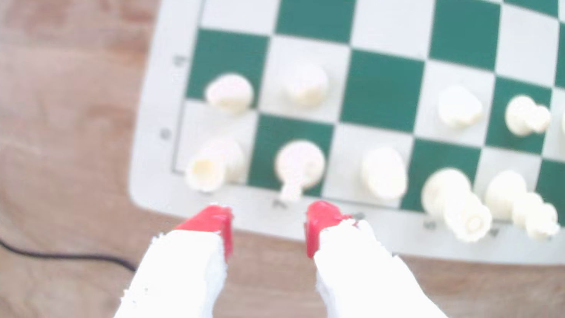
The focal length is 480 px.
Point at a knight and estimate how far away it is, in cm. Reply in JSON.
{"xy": [299, 162], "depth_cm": 21.1}
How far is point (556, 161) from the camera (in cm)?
20.1
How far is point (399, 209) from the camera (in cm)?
21.5
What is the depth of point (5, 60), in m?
0.24
